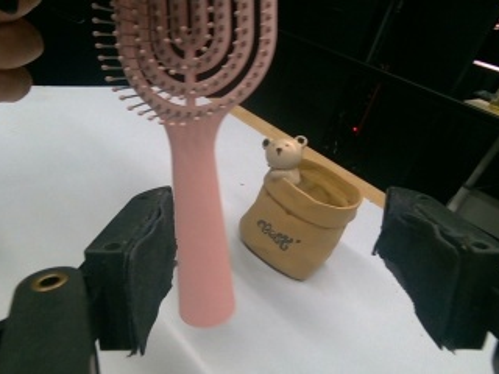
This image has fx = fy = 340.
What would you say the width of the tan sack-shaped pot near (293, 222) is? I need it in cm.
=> 7.4 cm
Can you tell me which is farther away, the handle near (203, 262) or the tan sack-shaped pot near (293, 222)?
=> the tan sack-shaped pot
